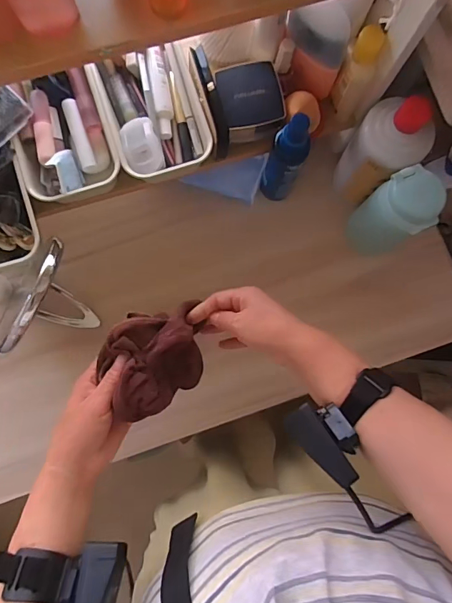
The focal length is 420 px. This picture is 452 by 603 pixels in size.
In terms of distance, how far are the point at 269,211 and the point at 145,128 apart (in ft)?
0.670

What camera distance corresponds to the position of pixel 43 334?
565mm

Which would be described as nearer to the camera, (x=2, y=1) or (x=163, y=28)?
(x=2, y=1)

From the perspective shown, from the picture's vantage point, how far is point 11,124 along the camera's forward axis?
1.438 feet

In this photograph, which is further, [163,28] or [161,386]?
[161,386]

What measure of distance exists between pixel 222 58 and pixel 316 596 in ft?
1.778

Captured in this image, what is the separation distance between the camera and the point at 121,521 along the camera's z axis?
1110mm

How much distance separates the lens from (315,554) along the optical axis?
0.324 m

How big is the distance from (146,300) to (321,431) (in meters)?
0.318

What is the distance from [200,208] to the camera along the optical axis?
0.578 meters

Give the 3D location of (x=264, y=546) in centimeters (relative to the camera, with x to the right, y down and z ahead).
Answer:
(3.1, 19.9, 34.5)

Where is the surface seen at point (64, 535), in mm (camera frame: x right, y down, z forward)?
(-140, 203, 372)

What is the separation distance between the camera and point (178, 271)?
1.894 ft

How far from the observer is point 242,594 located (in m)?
0.319

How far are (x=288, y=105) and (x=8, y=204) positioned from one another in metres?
0.312

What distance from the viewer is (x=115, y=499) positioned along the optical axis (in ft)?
3.660

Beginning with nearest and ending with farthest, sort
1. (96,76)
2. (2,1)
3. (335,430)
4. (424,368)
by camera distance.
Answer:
(2,1) < (335,430) < (96,76) < (424,368)

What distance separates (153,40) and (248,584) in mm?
390

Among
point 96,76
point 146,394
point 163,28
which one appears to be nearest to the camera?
point 163,28

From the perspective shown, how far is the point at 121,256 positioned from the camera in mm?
576

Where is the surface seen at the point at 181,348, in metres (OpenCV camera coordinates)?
(-0.046, 0.047, 0.430)

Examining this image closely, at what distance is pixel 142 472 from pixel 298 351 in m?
0.922

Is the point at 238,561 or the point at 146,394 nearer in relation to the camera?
the point at 238,561
